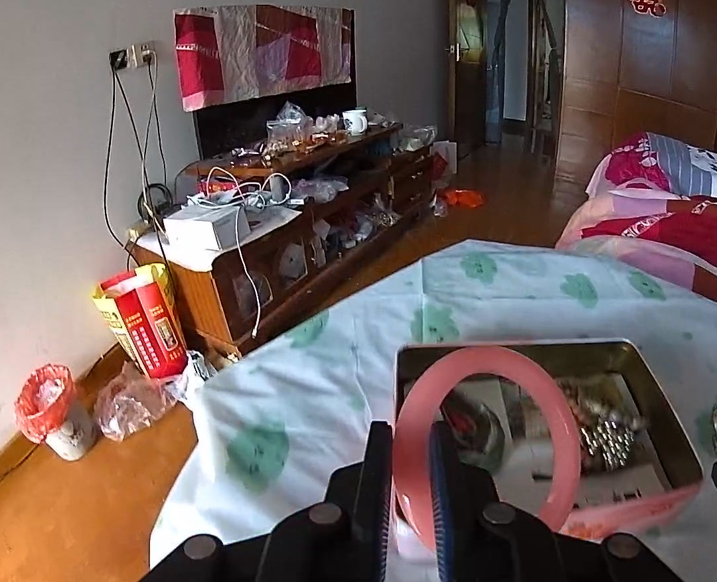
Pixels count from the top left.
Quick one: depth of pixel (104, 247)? 1.15 m
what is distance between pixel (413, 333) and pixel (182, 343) 1.05 m
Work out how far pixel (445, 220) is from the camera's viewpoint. 2.12 m
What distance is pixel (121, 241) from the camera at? 1.20 m
